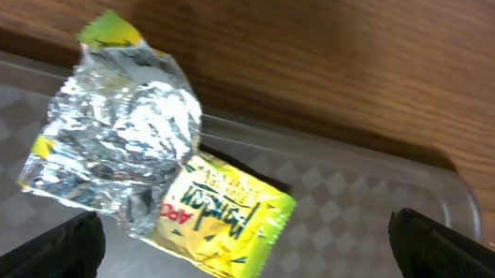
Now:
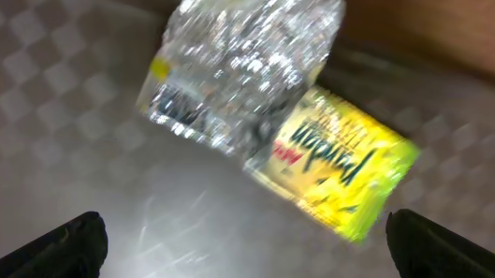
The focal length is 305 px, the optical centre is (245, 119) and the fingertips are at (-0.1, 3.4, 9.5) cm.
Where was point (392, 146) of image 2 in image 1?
[273, 199]
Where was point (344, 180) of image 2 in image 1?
[233, 234]
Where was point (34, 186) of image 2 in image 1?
out of view
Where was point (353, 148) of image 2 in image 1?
[239, 204]
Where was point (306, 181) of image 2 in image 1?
[196, 239]
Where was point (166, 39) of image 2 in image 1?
[45, 122]
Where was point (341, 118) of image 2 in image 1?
[225, 178]
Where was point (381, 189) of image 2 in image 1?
[265, 239]
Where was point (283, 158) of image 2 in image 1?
[174, 219]
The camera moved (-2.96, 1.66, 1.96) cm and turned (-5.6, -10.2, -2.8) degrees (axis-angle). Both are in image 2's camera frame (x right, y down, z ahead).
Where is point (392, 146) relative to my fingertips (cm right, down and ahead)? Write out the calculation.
Match in image 1: (273, 199)
Lens distortion: small
Corrected for the turn = (273, 199) rotated by (5.6, 10.2, 2.8) degrees = (325, 172)
Parallax in x = 325 - 392 = -67 px
Pixels from centre = 325 - 245 = 80 px
Depth = (focal length · move right - pixels from centre · move ahead) / parallax = (305 · (-2.96) - 80 · 1.96) / (-67) = (-902.8 - 156.8) / (-67) = -1059.6 / (-67) = 15.8 cm
Right of the camera = (x - centre x) · depth / focal length = (392 - 245) · 15.8 / 305 = 7.6 cm
Down from the camera = (y - centre y) · depth / focal length = (146 - 119) · 15.8 / 305 = 1.4 cm
Offset = (right, down, depth) - fingertips = (7.6, 1.4, 15.8) - (-0.1, 3.4, 9.5) = (7.7, -2.0, 6.3) cm
If I closed now, would that point be between the fingertips? no
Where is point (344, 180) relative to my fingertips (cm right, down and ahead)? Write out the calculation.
Match in image 1: (233, 234)
Lens distortion: small
Corrected for the turn = (233, 234) rotated by (5.6, 10.2, 2.8) degrees = (282, 202)
Parallax in x = 282 - 344 = -62 px
Pixels from centre = 282 - 245 = 37 px
Depth = (focal length · move right - pixels from centre · move ahead) / parallax = (305 · (-2.96) - 37 · 1.96) / (-62) = (-902.8 - 72.52) / (-62) = -975.32 / (-62) = 15.7 cm
Right of the camera = (x - centre x) · depth / focal length = (344 - 245) · 15.7 / 305 = 5.1 cm
Down from the camera = (y - centre y) · depth / focal length = (180 - 119) · 15.7 / 305 = 3.1 cm
Offset = (right, down, depth) - fingertips = (5.1, 3.1, 15.7) - (-0.1, 3.4, 9.5) = (5.2, -0.3, 6.2) cm
If I closed now, would that point be between the fingertips? no
